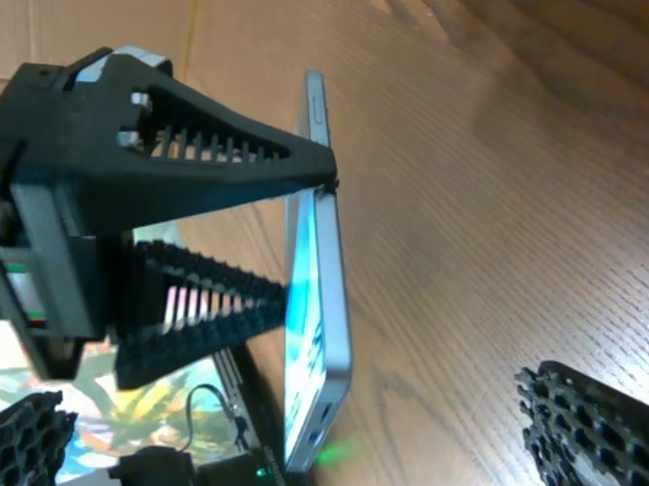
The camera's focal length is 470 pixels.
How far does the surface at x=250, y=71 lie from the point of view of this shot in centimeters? 51.1
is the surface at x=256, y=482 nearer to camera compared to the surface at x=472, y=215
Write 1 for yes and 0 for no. 0
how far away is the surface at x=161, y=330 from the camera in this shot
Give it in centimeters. 18.2
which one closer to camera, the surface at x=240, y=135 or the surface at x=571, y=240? surface at x=240, y=135
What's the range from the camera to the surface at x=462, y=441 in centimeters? 27.9
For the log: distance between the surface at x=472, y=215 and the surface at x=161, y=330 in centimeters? 17.6
